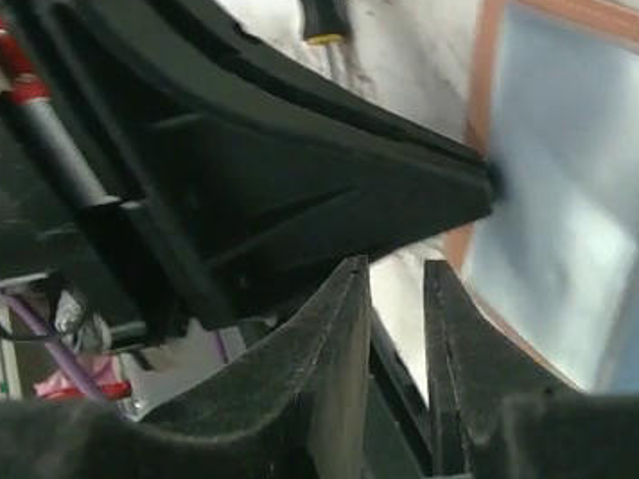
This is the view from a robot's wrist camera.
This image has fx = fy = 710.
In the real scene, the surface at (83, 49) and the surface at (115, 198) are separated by 35 millimeters, point to point.
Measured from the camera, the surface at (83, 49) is 151 millimeters away.
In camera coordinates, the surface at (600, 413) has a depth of 32 millimeters.
